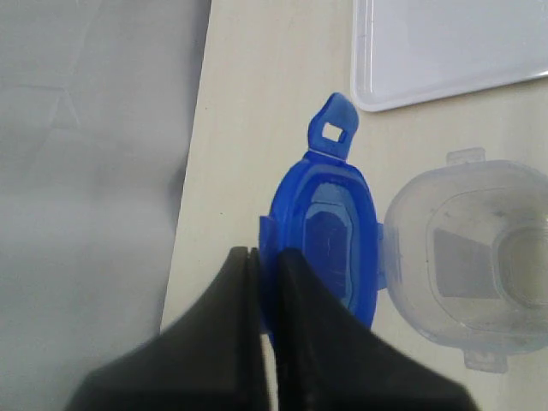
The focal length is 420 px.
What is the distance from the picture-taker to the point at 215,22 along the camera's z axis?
616 mm

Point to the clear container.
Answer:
[467, 265]

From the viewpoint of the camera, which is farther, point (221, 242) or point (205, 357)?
point (221, 242)

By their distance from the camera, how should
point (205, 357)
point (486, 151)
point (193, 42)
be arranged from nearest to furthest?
point (205, 357)
point (486, 151)
point (193, 42)

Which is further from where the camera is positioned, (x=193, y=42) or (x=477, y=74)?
(x=193, y=42)

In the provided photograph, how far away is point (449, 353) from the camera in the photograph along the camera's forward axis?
0.326m

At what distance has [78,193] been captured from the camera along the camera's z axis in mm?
510

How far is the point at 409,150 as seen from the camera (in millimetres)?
376

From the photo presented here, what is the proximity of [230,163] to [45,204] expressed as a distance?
0.218 meters

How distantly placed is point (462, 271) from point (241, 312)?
0.295 meters

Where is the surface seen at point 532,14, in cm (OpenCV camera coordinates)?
(19.8, -13.1, 32.4)

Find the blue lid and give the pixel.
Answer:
(330, 230)

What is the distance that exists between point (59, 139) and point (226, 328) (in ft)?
1.611

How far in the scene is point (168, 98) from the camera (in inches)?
23.52

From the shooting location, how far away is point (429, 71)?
14.70 inches

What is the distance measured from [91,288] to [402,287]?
0.372 meters

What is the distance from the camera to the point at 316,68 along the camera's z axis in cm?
46.6

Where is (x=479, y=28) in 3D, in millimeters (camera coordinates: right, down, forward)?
(170, -130, 350)

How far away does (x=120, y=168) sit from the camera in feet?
1.796
